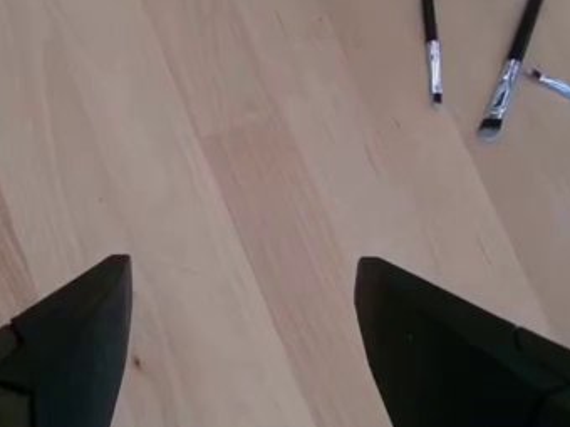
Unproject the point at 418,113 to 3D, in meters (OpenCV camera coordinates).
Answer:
(0.070, -0.055, 0.308)

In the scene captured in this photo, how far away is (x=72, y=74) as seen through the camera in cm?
24.3

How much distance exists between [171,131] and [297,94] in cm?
7.0

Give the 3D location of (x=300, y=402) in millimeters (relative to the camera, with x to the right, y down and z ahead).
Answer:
(6, 86, 256)

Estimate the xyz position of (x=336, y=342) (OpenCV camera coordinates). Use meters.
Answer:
(0.023, 0.061, 0.267)

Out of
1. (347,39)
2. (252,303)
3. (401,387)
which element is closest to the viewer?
(401,387)

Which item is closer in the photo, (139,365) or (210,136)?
(139,365)

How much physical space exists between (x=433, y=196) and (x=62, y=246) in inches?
7.46

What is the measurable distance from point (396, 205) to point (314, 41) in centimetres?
9.6

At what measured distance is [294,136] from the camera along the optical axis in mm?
279

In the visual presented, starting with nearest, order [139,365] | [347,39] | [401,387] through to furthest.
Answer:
[401,387] < [139,365] < [347,39]

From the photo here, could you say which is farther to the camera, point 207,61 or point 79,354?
point 207,61

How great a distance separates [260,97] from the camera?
0.276 meters

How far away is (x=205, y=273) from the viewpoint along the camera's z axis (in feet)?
0.821

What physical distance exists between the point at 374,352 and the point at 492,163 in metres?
0.243

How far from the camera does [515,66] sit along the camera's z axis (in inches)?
13.09

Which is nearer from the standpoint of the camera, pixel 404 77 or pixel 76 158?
pixel 76 158

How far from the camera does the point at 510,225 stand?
315 mm

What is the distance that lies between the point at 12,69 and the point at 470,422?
0.237m

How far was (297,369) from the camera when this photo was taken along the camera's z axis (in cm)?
25.8

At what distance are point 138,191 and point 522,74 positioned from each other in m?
0.235

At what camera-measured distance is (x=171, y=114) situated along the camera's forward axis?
10.13 inches

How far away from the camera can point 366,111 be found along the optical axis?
0.972 feet
